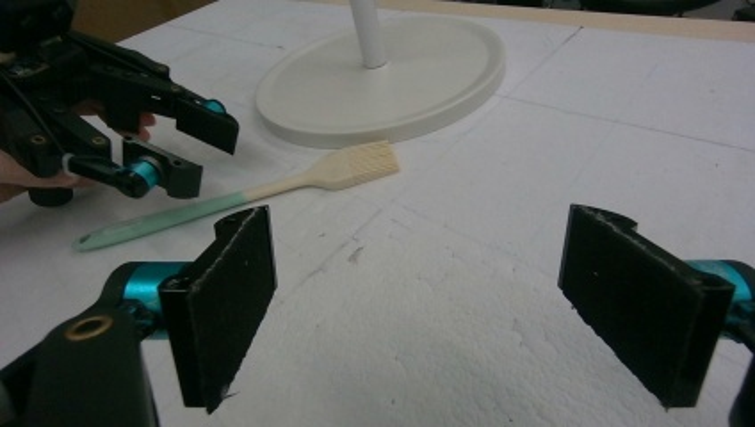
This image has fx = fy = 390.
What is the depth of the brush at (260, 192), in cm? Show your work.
True span ≈ 20.2 cm
Opposite edges: (74, 245), (395, 154)
Span in pixels = √((395 − 74)² + (245 − 154)²) = 334 px
Distance from the camera = focal length × true span / span in pixels = 390 × 20.2 / 334 = 23.6 cm
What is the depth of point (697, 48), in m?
0.273
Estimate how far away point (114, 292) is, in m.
0.071
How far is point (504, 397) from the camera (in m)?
0.132
